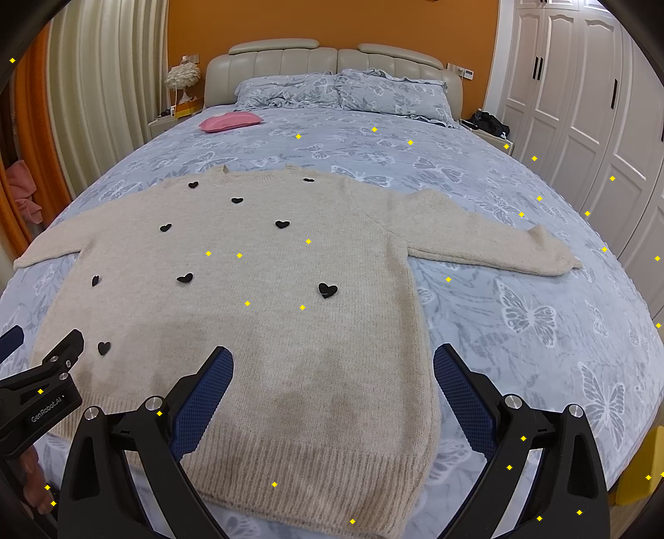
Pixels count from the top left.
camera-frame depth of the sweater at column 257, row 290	25.8 cm
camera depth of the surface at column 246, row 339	21.8 cm
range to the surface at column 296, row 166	48.1 cm
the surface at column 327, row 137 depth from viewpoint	70.9 cm
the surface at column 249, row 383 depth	19.0 cm
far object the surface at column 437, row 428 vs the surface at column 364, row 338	the surface at column 364, row 338
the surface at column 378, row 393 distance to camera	19.0 cm
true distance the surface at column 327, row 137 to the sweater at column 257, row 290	64.0 cm
